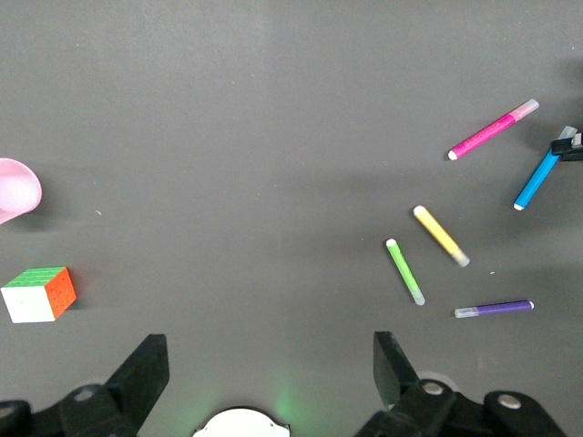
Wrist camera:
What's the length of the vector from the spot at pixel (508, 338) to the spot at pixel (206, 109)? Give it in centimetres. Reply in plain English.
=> The distance is about 63.9 centimeters.
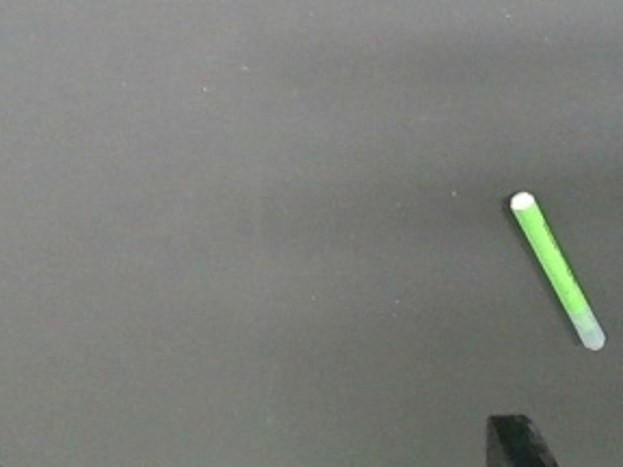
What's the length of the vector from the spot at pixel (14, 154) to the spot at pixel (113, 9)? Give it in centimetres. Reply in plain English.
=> The distance is about 11.6 centimeters.
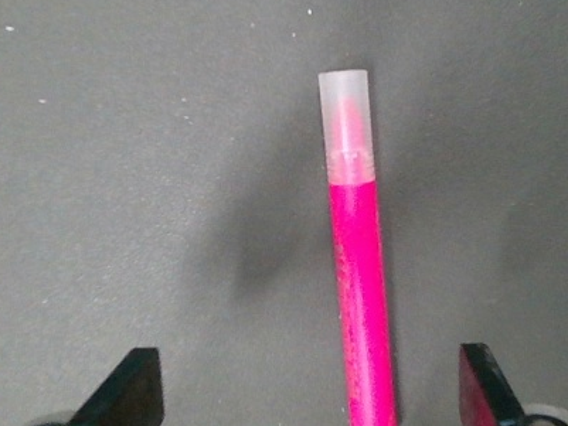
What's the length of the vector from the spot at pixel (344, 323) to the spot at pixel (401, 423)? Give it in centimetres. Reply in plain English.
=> The distance is about 4.8 centimeters.
